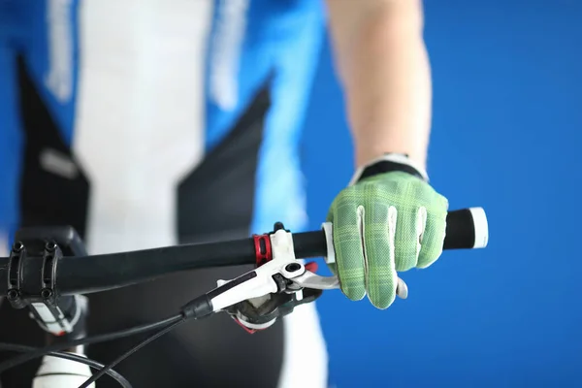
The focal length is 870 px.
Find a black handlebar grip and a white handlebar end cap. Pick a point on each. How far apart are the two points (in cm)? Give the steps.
Black handlebar grip: at (454, 239), depth ≈ 69.3 cm
White handlebar end cap: at (480, 227), depth ≈ 67.6 cm
Gap in the image plane ≈ 2.0 cm
Depth gap = 69.3 − 67.6 = 1.7 cm
Total distance = √(gap in the image plane² + depth gap²) = √(2.0² + 1.7²) = 2.6 cm
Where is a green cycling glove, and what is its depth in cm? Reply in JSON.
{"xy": [385, 230], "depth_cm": 67.9}
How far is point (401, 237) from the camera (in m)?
0.69
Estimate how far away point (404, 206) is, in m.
0.70
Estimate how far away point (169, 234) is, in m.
0.96
